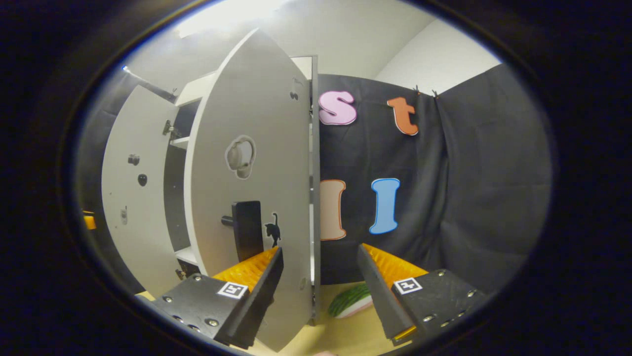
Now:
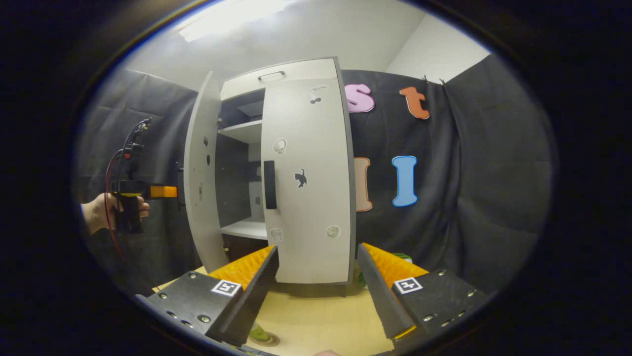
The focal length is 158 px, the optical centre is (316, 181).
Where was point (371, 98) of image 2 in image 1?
[353, 109]
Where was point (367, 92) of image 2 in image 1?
[350, 101]
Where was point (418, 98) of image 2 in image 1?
[407, 111]
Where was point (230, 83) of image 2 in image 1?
[192, 85]
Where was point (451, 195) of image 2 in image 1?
[435, 219]
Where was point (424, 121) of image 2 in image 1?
[412, 138]
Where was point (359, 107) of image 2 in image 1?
[338, 118]
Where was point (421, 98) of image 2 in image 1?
[411, 110]
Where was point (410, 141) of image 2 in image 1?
[394, 160]
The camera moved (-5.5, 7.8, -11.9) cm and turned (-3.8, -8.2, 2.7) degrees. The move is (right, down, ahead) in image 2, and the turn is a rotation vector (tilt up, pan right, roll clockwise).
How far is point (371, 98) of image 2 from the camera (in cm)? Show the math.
In image 1: (353, 109)
Lens distortion: too large to triangulate
Depth by eye ≈ 78.0 cm
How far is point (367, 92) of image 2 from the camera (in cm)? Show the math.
In image 1: (350, 101)
Lens distortion: too large to triangulate
Depth by eye ≈ 77.9 cm
